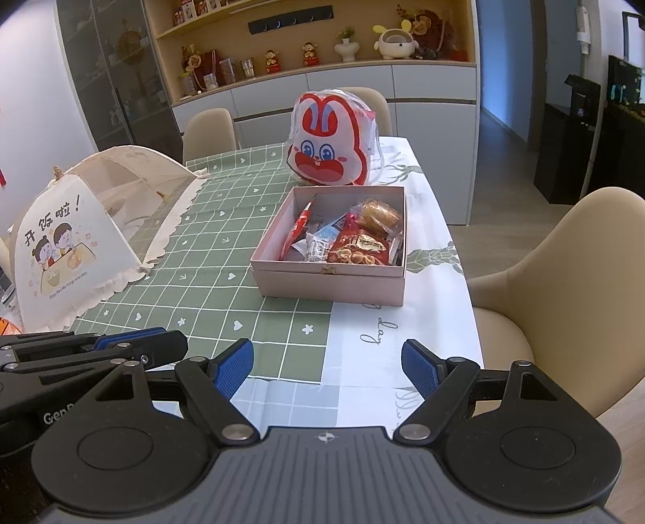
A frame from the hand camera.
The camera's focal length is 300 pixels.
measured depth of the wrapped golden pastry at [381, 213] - 42.8 cm
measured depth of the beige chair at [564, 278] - 50.3 cm
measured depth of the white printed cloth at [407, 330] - 35.4 cm
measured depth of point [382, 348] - 34.2 cm
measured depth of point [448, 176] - 152.2 cm
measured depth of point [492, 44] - 240.2 cm
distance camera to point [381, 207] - 43.3 cm
